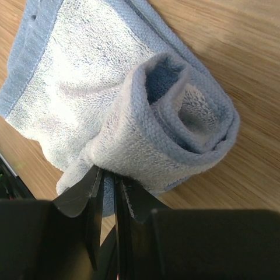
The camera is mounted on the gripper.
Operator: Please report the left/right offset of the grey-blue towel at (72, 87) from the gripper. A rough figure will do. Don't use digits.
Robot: Left by three centimetres
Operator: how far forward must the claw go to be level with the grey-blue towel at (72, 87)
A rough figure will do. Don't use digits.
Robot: Five centimetres
